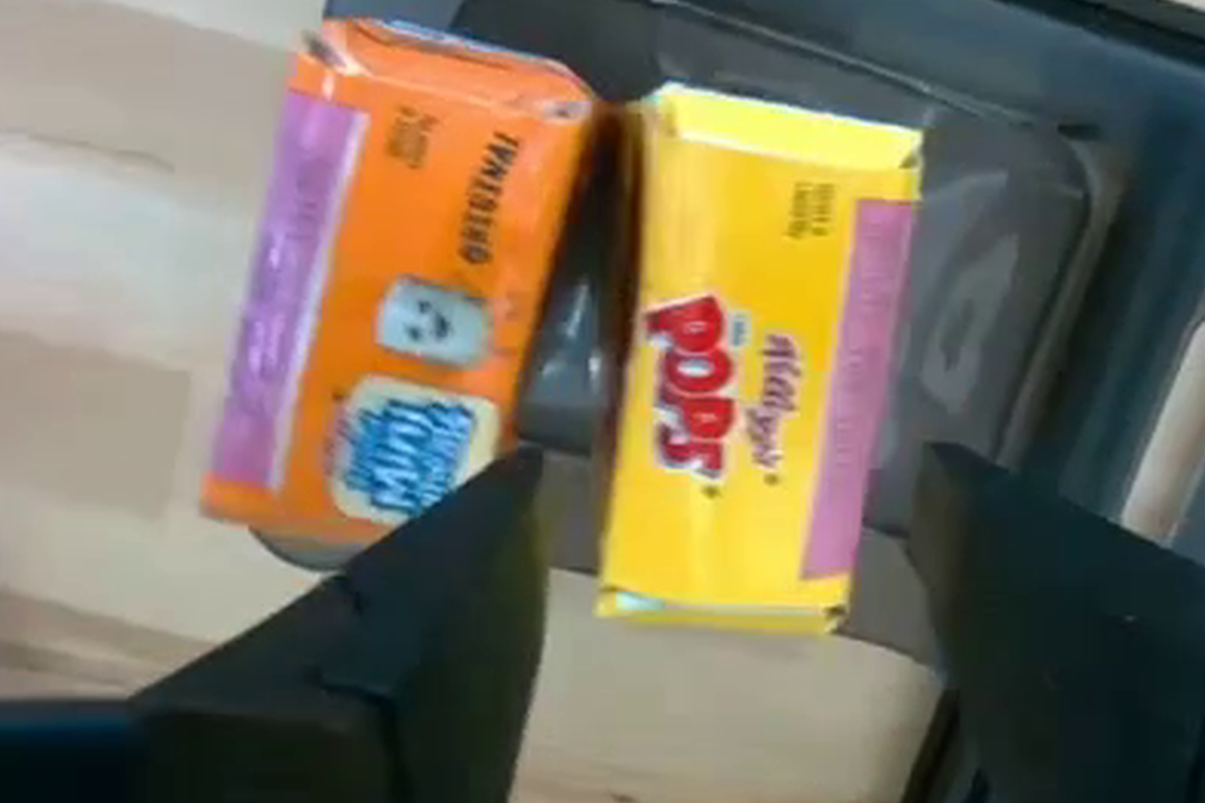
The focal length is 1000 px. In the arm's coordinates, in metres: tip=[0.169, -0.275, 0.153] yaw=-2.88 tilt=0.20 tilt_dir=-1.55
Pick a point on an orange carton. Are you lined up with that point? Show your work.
Orange carton: pixel (384, 280)
Where the gripper would land: (725, 417)
Error right in the image ≈ -0.046 m
Error up in the image ≈ 0.021 m
Image right, in the arm's axes = (cos(yaw), sin(yaw)) = (cos(-2.88), sin(-2.88)) = (-0.966, -0.259)
Image up, in the arm's axes = (-sin(yaw), cos(yaw)) = (0.259, -0.966)
Move = error right · image right + error up · image up = -0.046 · (-0.966, -0.259) + 0.021 · (0.259, -0.966) = (0.050, -0.008) m
Goal = tip + move = (0.169, -0.275) + (0.050, -0.008) = (0.219, -0.283) m
Distance to move = √(0.050² + (-0.008)²) = 0.051 m
Lined up (within 0.02 m)? 0.051 ≥ 0.02, so no
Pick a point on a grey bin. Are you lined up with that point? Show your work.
Grey bin: pixel (1188, 185)
Where the gripper would land: (725, 417)
Error right in the image ≈ 0.132 m
Error up in the image ≈ 0.029 m
Image right, in the arm's axes = (cos(yaw), sin(yaw)) = (cos(-2.88), sin(-2.88)) = (-0.966, -0.259)
Image up, in the arm's axes = (-sin(yaw), cos(yaw)) = (0.259, -0.966)
Move = error right · image right + error up · image up = 0.132 · (-0.966, -0.259) + 0.029 · (0.259, -0.966) = (-0.120, -0.062) m
Goal = tip + move = (0.169, -0.275) + (-0.120, -0.062) = (0.049, -0.337) m
Distance to move = √((-0.120)² + (-0.062)²) = 0.135 m
Lined up (within 0.02 m)? 0.135 ≥ 0.02, so no
